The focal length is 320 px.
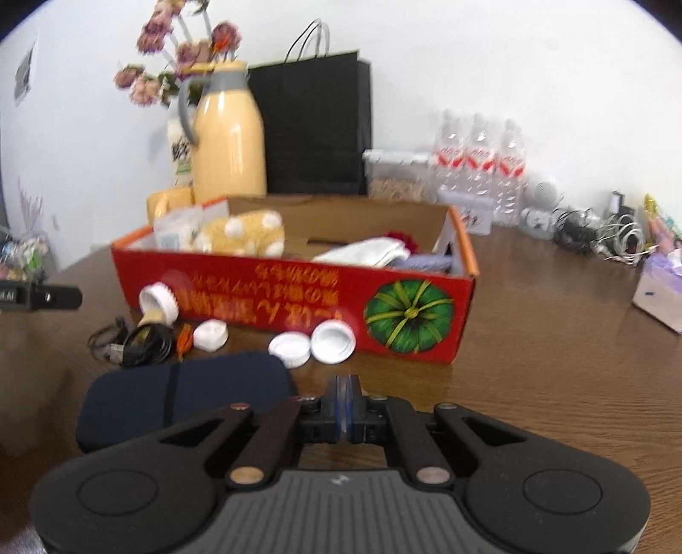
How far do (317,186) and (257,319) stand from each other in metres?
0.42

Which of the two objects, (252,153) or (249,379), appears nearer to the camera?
(249,379)

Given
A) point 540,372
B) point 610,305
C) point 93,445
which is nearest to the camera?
point 93,445

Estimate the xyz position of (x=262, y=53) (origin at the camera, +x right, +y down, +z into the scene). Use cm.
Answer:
(-19.0, -61.1, 56.1)

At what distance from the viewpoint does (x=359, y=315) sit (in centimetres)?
21.8

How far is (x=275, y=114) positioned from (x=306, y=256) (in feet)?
1.19

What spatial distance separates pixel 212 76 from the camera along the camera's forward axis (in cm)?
40.9

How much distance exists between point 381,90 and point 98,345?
0.67m

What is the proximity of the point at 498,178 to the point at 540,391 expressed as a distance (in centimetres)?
48.7

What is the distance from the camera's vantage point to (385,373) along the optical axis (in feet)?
0.71

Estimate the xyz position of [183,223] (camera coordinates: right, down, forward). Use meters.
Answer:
(-0.155, -0.082, 0.277)

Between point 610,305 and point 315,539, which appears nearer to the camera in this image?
point 315,539

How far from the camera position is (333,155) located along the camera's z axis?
21.54 inches

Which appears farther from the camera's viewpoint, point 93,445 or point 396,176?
point 396,176

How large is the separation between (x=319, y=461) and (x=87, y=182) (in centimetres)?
142.6

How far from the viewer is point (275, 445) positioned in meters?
0.07

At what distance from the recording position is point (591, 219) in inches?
18.84

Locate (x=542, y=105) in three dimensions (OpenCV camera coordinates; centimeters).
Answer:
(41.6, -42.0, 45.9)

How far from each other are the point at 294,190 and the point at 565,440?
0.60m

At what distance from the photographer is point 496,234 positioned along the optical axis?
0.53 metres

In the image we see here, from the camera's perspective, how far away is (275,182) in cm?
61.1

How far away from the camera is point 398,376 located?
0.704 ft

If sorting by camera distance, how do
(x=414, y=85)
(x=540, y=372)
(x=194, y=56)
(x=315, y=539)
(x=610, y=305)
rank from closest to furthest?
(x=315, y=539), (x=540, y=372), (x=610, y=305), (x=194, y=56), (x=414, y=85)
